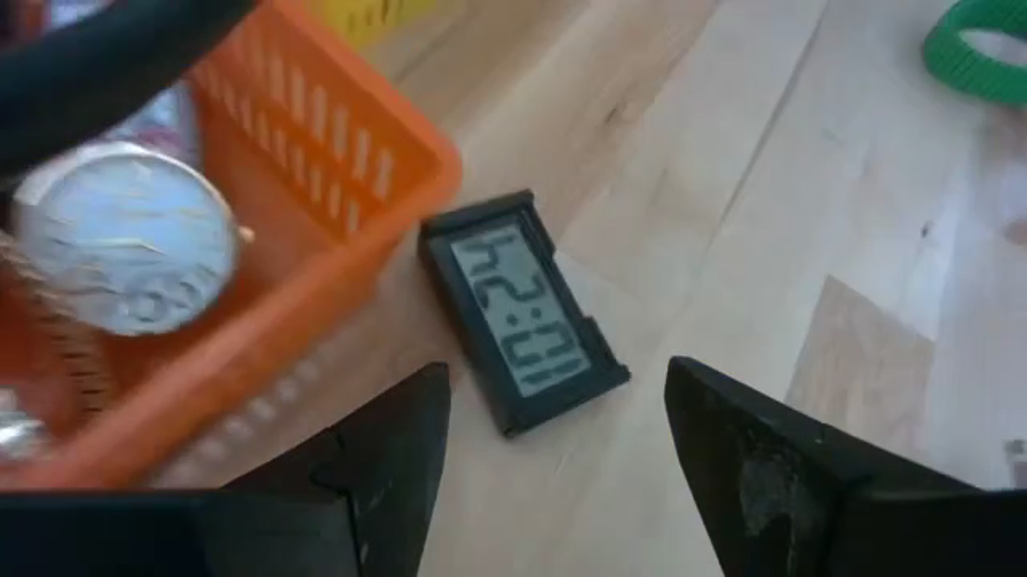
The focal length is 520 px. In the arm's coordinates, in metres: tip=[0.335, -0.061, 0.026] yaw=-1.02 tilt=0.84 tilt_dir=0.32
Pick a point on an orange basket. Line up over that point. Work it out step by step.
Orange basket: at (332, 167)
Going straight down, the gripper lands at: (533, 411)
Offset right in the picture ≈ -0.054 m
Offset up in the picture ≈ 0.051 m
Picture right, in the arm's axes = (cos(yaw), sin(yaw)) = (cos(-1.02), sin(-1.02)) = (0.523, -0.852)
Picture up, in the arm's axes = (-sin(yaw), cos(yaw)) = (0.852, 0.523)
Move = offset right · picture right + offset up · picture up = -0.054 · (0.523, -0.852) + 0.051 · (0.852, 0.523) = (0.015, 0.073) m
Target = tip + move = (0.335, -0.061) + (0.015, 0.073) = (0.350, 0.012) m
Distance to move = √(0.015² + 0.073²) = 0.075 m
Lined up before moving (within 0.02 m)? 0.075 ≥ 0.02, so no
